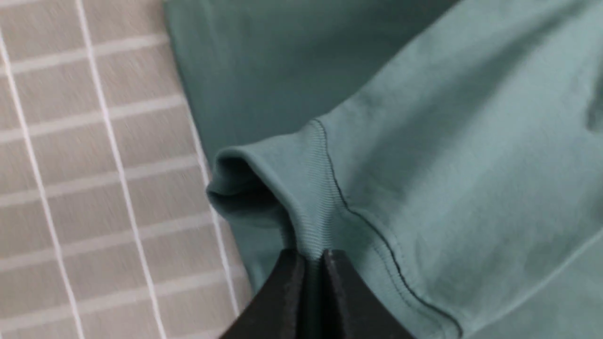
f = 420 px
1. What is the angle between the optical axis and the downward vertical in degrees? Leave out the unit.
6
